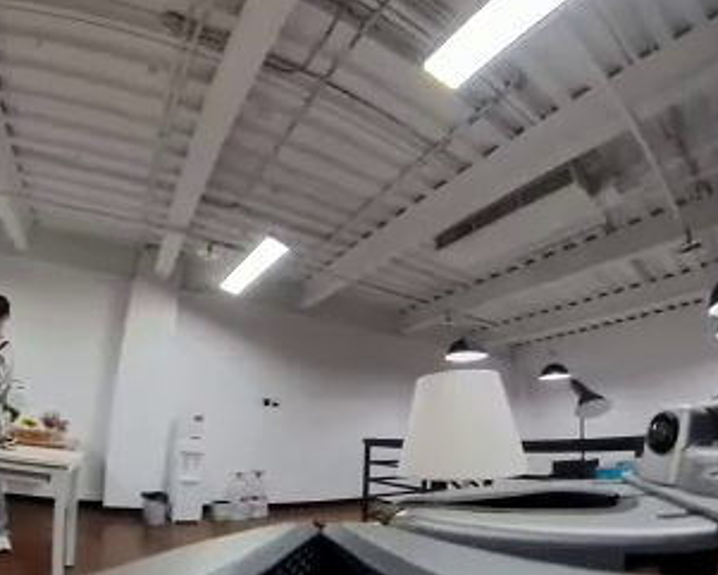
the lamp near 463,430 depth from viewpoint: 0.49 m
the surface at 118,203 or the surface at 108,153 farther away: The surface at 118,203
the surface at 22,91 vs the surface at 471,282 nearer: The surface at 22,91
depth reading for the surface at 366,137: 2.37 m
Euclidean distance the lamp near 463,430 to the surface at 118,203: 3.36 m
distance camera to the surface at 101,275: 3.12 m
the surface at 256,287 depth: 4.13 m
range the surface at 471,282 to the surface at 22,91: 4.69 m
